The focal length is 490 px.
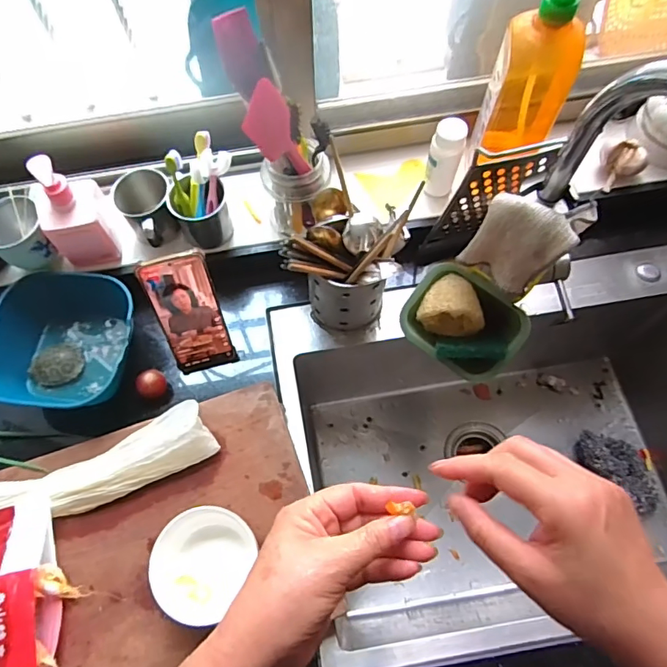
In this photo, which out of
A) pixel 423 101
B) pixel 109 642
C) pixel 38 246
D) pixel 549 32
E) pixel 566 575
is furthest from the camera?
pixel 423 101

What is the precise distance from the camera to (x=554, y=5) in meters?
0.512

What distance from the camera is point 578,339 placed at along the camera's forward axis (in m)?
0.879

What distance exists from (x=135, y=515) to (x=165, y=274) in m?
0.278

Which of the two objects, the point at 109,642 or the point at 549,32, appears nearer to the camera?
the point at 109,642

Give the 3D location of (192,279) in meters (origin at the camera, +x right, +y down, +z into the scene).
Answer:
(-0.164, -0.061, 0.560)

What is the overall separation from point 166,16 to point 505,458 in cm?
75.3

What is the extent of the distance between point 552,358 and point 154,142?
0.745 metres

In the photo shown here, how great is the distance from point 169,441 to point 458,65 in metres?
0.632

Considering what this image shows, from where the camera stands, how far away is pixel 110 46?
72.6 cm

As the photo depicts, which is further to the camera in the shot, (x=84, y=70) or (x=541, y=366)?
(x=541, y=366)

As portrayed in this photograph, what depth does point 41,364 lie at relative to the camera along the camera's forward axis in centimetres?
61.3

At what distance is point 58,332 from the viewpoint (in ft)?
2.169

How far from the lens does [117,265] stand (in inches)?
25.64

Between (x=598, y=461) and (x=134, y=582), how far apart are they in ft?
2.221

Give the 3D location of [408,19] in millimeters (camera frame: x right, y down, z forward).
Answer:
(113, -479, 786)

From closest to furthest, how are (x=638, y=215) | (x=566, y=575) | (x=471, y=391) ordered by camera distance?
1. (x=566, y=575)
2. (x=471, y=391)
3. (x=638, y=215)

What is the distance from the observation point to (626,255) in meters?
0.716

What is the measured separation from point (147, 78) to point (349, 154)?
34.3 cm

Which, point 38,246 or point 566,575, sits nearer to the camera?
point 566,575

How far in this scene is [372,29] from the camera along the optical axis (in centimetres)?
79.5

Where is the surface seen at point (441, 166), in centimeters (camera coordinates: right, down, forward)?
(13.6, -21.1, 64.5)

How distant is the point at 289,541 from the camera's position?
0.920 feet
